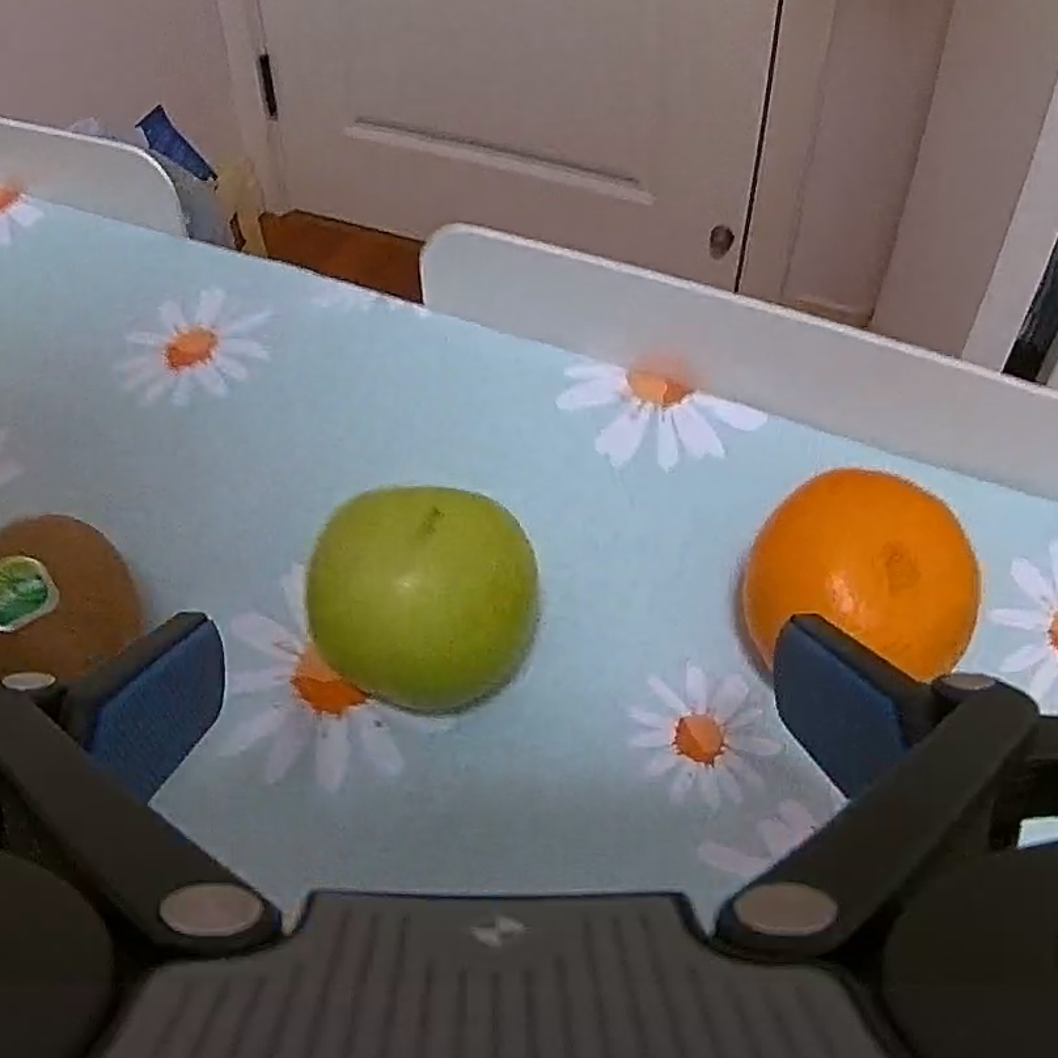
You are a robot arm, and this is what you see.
From this photo, how wide is the green apple at (x=418, y=580)?
[A] 2.0 inches [B] 2.9 inches
=> A
